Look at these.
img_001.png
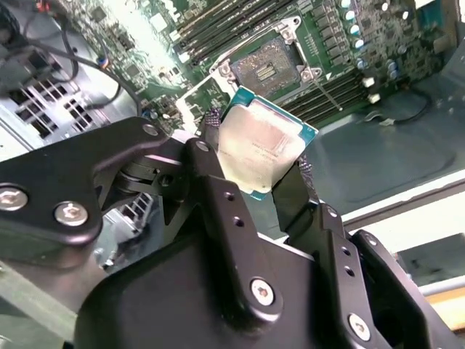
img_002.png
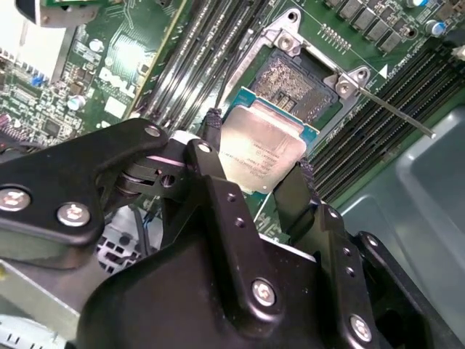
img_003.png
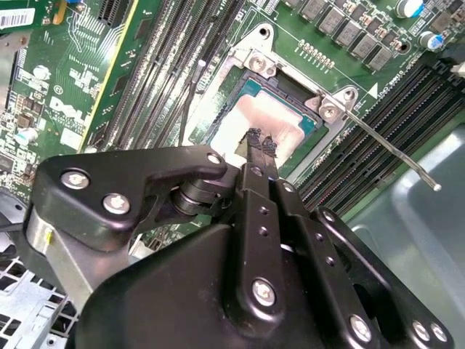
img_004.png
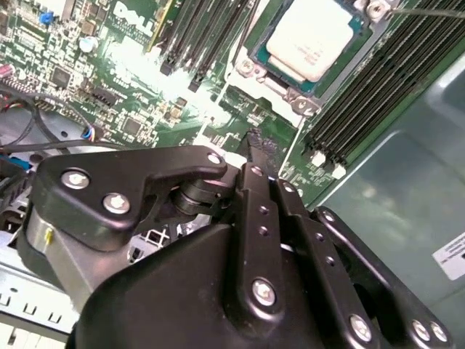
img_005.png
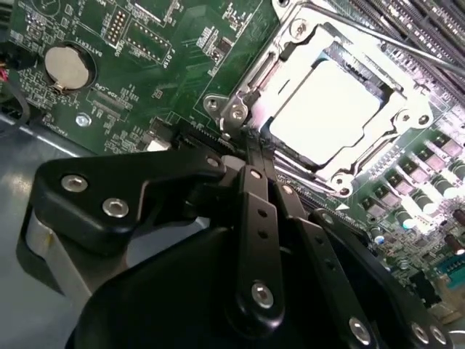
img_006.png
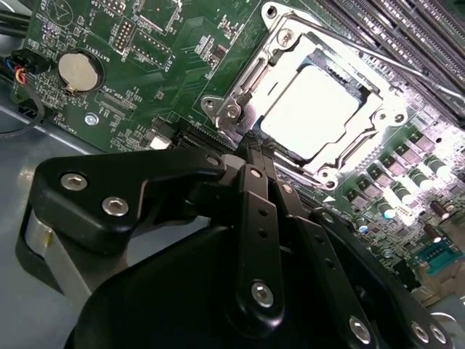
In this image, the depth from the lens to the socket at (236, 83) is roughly 15.1 centimeters.
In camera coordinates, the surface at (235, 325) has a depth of 6.0 centimeters.
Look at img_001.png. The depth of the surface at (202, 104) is 32.7 centimeters.
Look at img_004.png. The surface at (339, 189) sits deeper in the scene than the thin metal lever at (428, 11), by 6.1 centimeters.
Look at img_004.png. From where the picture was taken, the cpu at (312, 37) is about 17.8 centimeters away.
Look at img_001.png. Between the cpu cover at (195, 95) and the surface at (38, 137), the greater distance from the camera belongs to the cpu cover at (195, 95).
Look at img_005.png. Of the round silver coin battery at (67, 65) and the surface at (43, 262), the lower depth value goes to the surface at (43, 262).
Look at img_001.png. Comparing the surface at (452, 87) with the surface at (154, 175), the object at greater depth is the surface at (452, 87).
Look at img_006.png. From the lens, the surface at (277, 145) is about 17.0 centimeters away.
